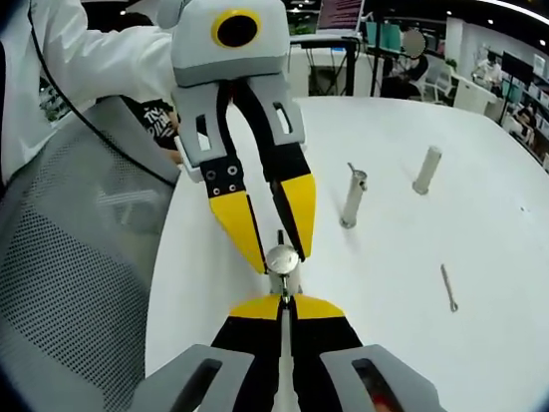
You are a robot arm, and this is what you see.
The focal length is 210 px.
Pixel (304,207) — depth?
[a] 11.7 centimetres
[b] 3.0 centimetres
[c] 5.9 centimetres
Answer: a
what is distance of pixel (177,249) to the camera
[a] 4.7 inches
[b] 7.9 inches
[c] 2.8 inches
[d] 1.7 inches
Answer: b
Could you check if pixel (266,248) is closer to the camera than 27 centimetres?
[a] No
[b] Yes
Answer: b
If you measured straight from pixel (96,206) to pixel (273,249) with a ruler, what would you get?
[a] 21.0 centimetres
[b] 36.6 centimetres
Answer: a
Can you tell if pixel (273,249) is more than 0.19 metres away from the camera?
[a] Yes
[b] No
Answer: b
